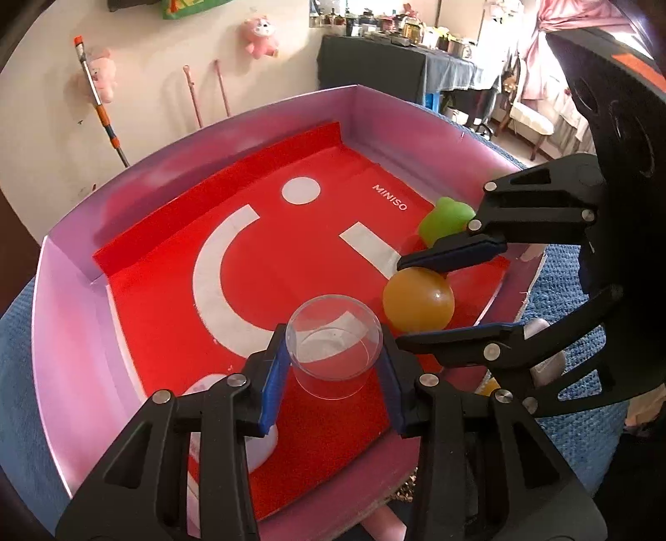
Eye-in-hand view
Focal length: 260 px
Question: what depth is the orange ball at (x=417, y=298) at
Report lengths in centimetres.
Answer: Around 11.5 centimeters.

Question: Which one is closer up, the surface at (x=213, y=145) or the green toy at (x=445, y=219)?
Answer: The green toy at (x=445, y=219) is closer to the camera.

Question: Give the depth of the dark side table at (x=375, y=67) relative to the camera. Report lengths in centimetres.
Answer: 93.6 centimeters or so.

